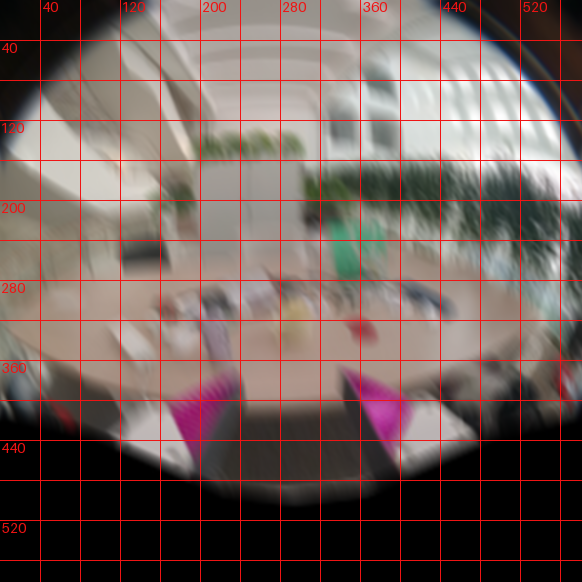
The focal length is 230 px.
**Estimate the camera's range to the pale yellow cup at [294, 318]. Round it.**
24 inches.

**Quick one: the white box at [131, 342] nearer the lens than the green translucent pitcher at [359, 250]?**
Yes.

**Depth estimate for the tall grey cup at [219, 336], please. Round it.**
20 inches.

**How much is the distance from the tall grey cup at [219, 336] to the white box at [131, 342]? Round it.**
13 inches.

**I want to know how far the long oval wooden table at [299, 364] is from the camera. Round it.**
21 inches.

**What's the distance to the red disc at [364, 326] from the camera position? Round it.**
27 inches.

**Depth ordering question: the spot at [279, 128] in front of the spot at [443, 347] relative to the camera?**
No.

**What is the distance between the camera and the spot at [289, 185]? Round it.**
119 inches.

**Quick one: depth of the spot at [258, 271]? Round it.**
47 inches.

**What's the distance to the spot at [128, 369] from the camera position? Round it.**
18 inches.

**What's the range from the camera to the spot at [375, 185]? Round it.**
153 inches.

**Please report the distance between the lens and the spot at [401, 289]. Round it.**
37 inches.

